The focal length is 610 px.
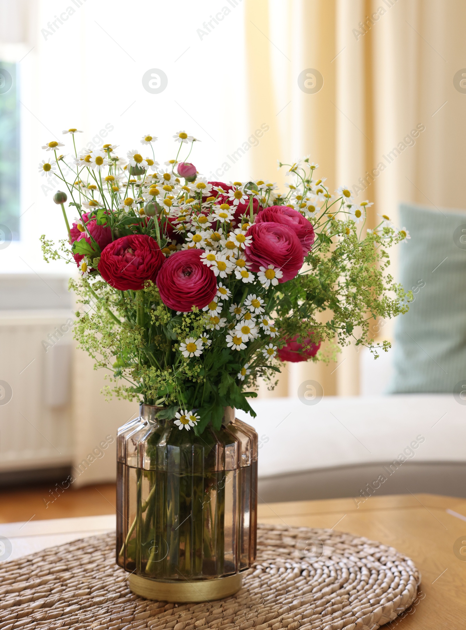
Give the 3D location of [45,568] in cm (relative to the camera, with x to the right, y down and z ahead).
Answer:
(-23, 31, 75)

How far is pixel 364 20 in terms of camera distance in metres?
2.37

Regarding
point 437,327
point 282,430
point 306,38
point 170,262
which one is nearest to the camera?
point 170,262

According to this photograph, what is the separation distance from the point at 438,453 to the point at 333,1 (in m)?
1.85

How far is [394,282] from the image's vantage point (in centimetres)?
235

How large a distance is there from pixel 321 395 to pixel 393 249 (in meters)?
0.68

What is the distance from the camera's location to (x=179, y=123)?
2381 mm

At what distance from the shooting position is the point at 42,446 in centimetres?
237

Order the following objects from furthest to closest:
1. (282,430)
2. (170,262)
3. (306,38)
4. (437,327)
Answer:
(306,38) > (437,327) > (282,430) > (170,262)

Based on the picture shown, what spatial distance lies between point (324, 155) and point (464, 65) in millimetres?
683

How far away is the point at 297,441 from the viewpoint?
131 centimetres

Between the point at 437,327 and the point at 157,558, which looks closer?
the point at 157,558

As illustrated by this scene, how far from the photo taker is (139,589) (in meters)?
0.68

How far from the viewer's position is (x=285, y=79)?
7.75 feet

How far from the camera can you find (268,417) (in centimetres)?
143

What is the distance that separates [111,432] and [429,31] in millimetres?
2048

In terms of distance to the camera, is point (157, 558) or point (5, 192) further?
point (5, 192)

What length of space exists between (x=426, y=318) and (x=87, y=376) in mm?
1290

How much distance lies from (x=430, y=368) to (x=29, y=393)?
1499mm

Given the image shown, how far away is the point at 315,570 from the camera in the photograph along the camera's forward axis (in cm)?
76

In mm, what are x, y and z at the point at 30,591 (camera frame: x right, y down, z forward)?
(-230, 314, 688)

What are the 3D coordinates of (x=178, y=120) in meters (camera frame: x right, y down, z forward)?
(-0.22, -0.77, 2.38)

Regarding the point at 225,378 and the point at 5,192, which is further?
the point at 5,192
